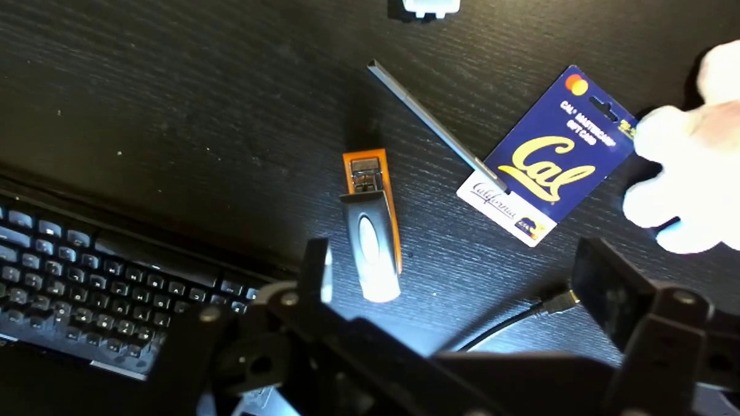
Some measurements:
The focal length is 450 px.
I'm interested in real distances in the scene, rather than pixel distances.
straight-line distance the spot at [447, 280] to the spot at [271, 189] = 187 millimetres
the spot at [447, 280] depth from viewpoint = 435 millimetres
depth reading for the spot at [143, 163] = 387 millimetres
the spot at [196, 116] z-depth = 367 millimetres
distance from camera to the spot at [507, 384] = 88 millimetres
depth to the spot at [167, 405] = 81 millimetres
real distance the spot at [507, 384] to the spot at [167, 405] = 64 millimetres
